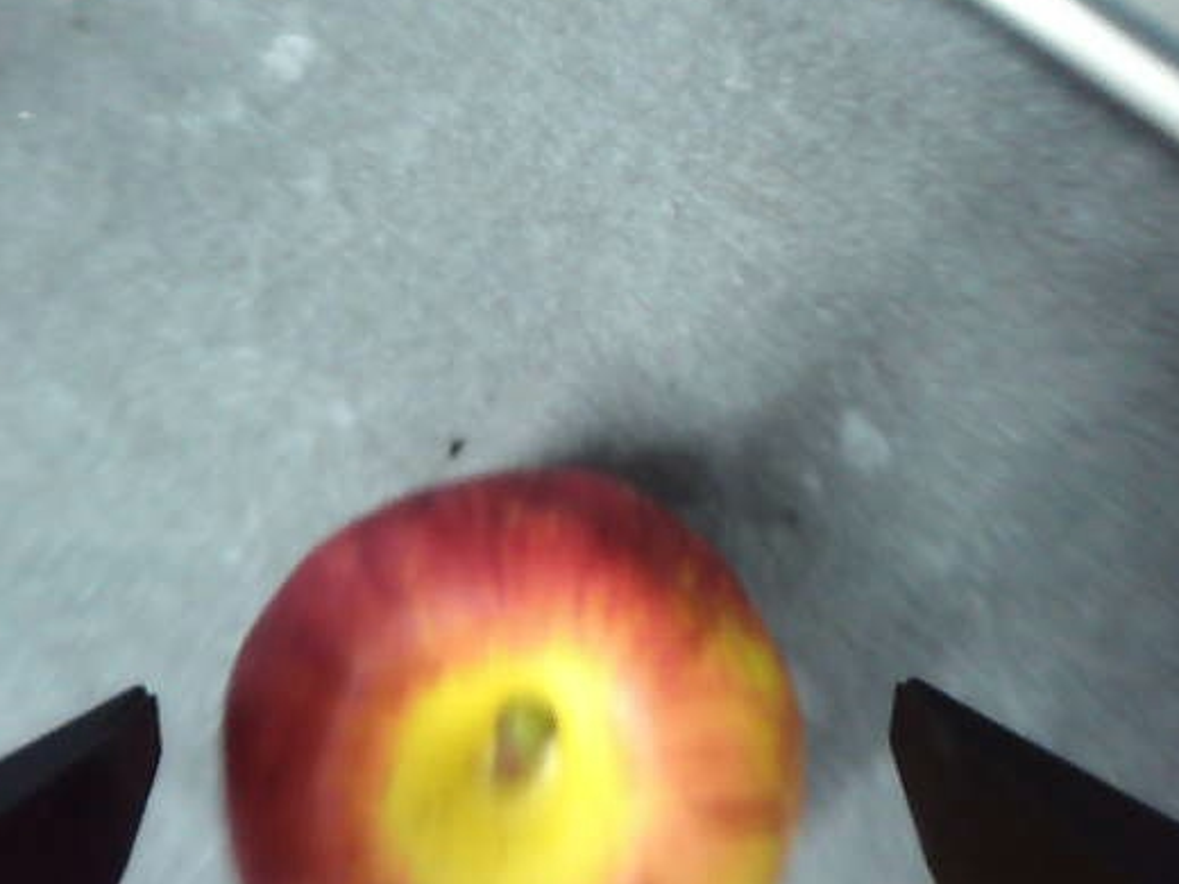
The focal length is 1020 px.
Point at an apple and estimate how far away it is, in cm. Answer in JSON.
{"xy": [515, 721], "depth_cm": 11.2}
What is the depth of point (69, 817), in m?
0.103
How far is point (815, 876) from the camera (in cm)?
16.3
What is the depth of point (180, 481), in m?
0.182
